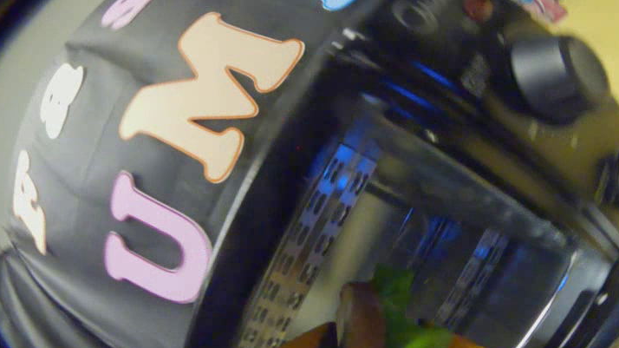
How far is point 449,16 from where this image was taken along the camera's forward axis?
64mm

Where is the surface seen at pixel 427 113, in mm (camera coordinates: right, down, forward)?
(31, -20, 72)

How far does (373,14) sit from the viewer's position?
0.218 feet

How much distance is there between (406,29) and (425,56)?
1.0cm

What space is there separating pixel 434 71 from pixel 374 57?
1.6 cm

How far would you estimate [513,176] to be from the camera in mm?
74

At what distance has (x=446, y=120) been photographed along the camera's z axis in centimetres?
7.1

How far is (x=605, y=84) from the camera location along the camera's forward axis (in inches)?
1.91

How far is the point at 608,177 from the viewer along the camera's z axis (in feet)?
0.21

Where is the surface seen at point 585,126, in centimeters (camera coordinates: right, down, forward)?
(9.6, -2.6, 6.5)

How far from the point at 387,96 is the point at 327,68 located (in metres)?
0.02

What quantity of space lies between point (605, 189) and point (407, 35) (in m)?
0.10

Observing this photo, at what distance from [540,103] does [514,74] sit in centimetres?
1.3

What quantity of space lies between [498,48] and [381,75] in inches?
1.56

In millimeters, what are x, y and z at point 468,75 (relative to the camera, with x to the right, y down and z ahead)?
(41, -33, 66)

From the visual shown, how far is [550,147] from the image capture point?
66 millimetres

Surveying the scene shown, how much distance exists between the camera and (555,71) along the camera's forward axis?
52 millimetres

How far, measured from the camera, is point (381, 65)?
0.225 feet
